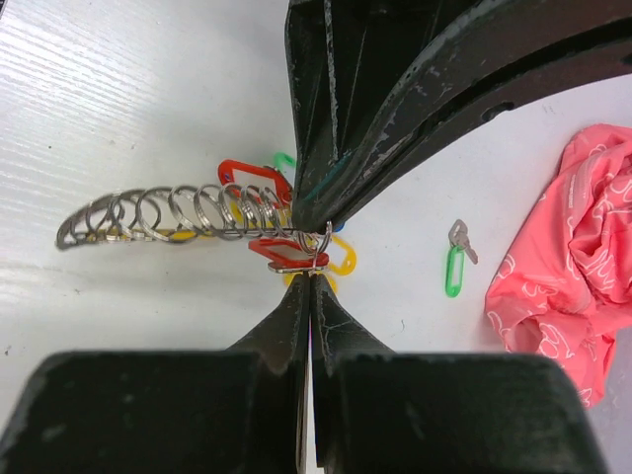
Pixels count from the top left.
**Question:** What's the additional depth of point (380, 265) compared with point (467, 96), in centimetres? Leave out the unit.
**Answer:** 21.0

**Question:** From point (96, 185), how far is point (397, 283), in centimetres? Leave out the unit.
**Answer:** 22.9

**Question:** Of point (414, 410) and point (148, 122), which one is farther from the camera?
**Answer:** point (148, 122)

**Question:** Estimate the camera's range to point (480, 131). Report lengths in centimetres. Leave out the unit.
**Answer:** 36.4

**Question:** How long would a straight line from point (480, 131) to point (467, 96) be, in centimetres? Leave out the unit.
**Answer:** 29.7

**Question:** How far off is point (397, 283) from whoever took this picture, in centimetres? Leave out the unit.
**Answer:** 32.1

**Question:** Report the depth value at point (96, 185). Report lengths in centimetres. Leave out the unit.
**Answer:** 19.9

